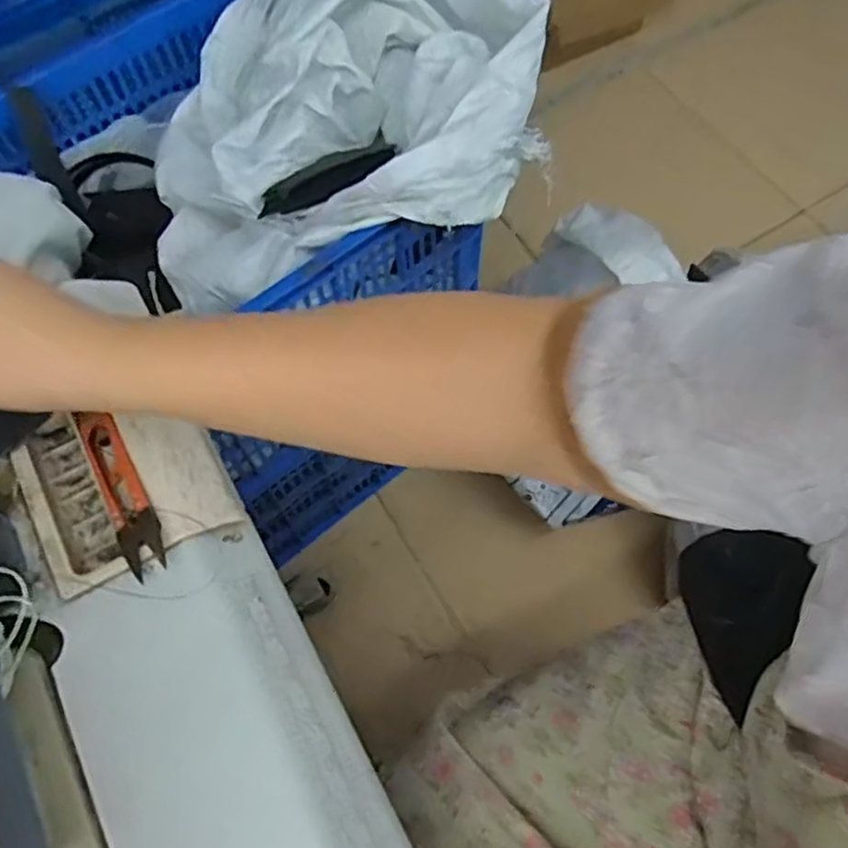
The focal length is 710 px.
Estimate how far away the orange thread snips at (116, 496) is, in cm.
41.0
